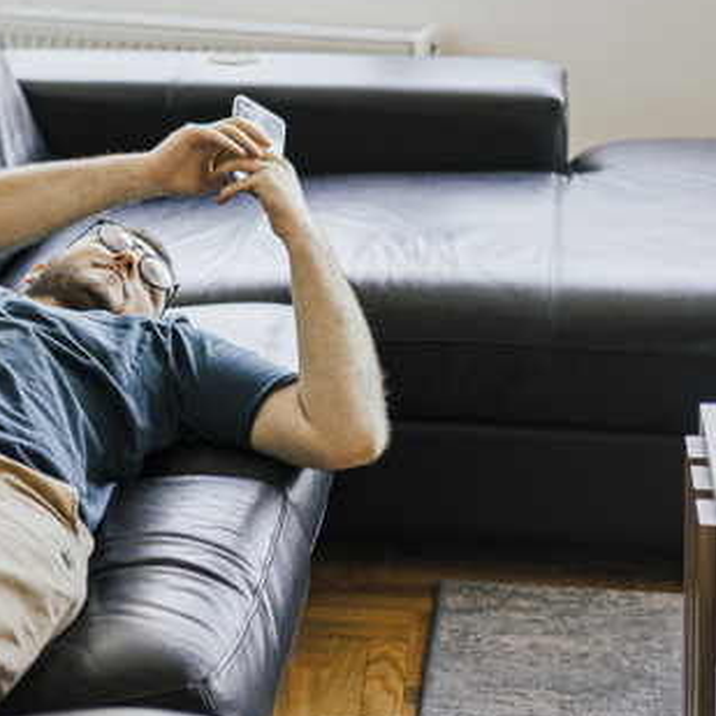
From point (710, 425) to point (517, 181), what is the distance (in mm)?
1152

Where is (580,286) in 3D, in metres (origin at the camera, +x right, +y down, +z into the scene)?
(0.31, -0.10, 2.79)

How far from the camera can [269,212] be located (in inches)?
90.8

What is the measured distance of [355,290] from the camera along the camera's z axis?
279 centimetres

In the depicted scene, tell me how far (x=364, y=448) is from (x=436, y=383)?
1.89ft

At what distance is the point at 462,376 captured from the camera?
9.13 ft

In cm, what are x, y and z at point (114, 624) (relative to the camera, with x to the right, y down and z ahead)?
(-23, 25, 191)

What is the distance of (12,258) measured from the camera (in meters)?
2.96

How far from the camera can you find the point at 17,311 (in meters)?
2.29

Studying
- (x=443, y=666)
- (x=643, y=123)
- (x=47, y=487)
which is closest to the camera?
(x=47, y=487)

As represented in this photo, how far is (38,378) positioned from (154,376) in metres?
0.18

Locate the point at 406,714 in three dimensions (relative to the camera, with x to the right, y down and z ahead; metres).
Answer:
(0.06, 0.45, 2.56)

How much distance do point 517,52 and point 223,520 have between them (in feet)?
7.34

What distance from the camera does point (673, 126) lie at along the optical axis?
4.11m

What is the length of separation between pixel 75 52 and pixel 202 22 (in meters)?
0.73

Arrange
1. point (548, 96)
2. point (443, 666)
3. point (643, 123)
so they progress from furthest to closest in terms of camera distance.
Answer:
point (643, 123), point (548, 96), point (443, 666)

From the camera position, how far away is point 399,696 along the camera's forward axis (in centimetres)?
260

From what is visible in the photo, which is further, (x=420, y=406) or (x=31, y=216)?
(x=420, y=406)

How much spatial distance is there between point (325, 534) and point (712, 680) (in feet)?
3.39

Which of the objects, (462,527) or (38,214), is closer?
(38,214)

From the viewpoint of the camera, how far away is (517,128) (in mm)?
3375

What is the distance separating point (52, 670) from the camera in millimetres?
1851

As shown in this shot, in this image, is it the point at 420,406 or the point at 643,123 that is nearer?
the point at 420,406
